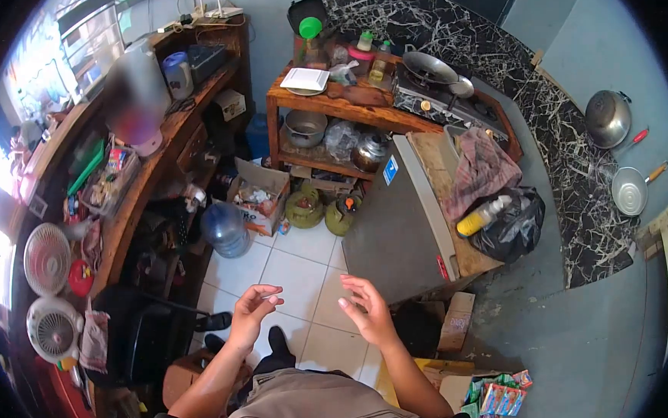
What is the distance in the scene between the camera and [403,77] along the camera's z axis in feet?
3.368

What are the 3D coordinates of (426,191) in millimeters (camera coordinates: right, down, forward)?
(275, -53, 659)

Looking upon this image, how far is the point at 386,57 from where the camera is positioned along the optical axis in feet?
3.559

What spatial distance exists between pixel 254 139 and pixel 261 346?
152.3 centimetres

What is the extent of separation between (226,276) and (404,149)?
52.58 inches

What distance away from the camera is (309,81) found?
0.936 m

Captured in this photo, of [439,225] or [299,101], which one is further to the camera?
[299,101]

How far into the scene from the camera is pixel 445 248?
1.915 feet

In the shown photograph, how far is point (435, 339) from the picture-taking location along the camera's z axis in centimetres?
132.0

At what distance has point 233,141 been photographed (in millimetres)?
1525

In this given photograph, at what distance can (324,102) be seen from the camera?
0.975 m

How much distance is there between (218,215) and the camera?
1240 millimetres

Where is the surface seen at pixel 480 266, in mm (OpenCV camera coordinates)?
(422, 160, 566)

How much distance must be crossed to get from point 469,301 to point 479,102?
1240 millimetres

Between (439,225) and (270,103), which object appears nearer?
(439,225)

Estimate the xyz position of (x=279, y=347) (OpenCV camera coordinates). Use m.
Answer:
(-0.336, 0.855, 1.243)

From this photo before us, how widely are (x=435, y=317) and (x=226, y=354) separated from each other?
133.0 cm

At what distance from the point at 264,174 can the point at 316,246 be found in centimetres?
63.5

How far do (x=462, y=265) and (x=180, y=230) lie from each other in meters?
1.236

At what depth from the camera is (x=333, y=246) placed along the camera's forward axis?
5.526 feet
